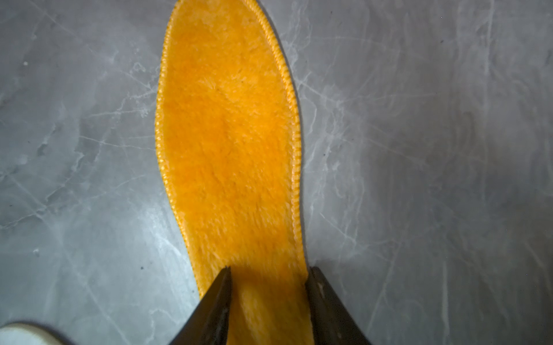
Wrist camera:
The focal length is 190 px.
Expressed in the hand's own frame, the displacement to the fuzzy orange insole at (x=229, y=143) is 2 centimetres left, 5 centimetres up and 4 centimetres forward.
